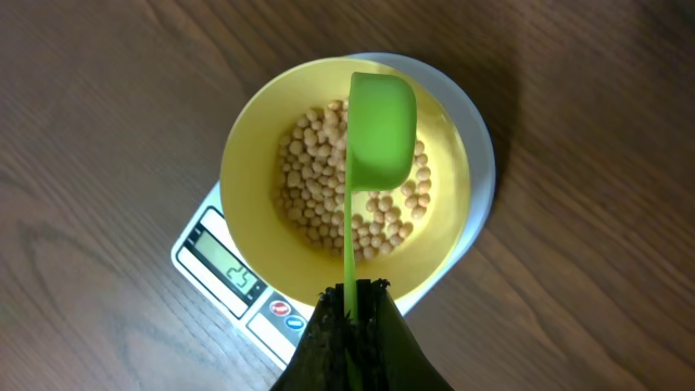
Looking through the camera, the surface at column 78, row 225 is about 291 millimeters away.
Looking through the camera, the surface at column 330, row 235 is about 205 millimeters away.
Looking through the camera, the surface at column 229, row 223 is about 175 millimeters away.
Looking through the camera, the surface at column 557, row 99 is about 219 millimeters away.
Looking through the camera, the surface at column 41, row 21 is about 282 millimeters away.
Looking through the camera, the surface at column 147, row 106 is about 271 millimeters away.
